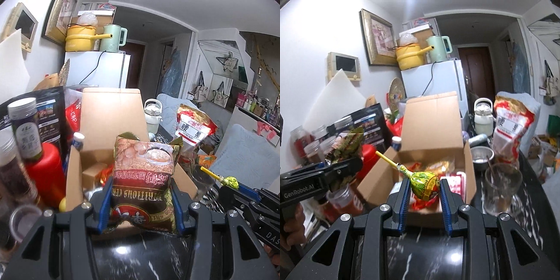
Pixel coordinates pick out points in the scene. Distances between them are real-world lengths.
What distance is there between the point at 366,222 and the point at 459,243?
0.864 feet

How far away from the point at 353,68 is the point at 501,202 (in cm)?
84.3

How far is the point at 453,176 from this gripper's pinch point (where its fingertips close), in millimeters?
230

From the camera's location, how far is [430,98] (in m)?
0.550

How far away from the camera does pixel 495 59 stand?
2.647 metres

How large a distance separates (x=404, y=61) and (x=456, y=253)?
3.891 feet

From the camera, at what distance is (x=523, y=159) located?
0.395m

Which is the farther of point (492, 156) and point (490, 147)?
point (490, 147)

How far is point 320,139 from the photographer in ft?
1.102

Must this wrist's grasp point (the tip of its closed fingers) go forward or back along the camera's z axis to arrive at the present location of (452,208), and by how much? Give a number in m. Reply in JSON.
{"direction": "back", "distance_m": 0.051}

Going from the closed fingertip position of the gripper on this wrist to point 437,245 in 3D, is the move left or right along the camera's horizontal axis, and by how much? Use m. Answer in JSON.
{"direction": "right", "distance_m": 0.030}

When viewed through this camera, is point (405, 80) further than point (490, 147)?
Yes

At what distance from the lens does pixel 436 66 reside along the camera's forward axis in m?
0.950

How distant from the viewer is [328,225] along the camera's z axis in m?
0.294

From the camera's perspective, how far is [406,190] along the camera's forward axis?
0.099m

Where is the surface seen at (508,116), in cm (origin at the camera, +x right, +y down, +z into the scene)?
(26.9, -7.4, 33.4)

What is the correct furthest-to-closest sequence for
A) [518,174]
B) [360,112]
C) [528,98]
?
[528,98]
[360,112]
[518,174]

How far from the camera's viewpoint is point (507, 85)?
254.1 cm

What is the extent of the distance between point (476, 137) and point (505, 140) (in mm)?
235

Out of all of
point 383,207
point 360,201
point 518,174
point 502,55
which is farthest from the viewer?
point 502,55

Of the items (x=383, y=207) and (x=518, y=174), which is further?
(x=518, y=174)

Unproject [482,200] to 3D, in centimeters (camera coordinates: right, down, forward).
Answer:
(17.1, 16.5, 30.7)

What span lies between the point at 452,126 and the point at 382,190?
315 millimetres

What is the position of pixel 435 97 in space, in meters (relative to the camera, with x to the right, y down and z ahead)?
(0.065, -0.180, 0.542)

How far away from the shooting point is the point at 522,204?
243mm

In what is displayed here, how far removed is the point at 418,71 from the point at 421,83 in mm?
108

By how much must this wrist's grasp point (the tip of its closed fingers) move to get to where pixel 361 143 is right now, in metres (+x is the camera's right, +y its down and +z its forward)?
(-0.083, -0.039, 0.035)
